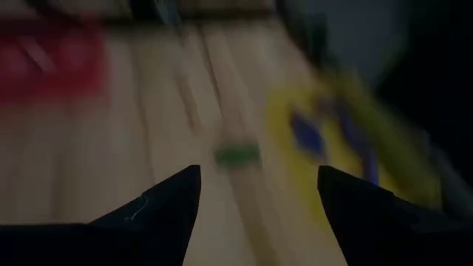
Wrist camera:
remaining stroke from the gripper tips to the loose dark green block located at column 236, row 156 (inches) = 11
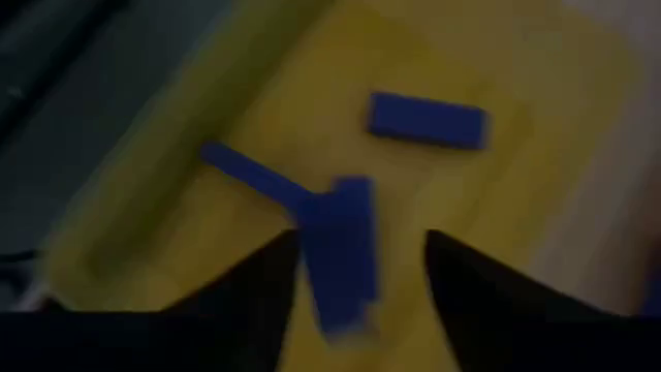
remaining stroke from the gripper tips to the dark blue block located at column 339, row 248 (inches) = 3
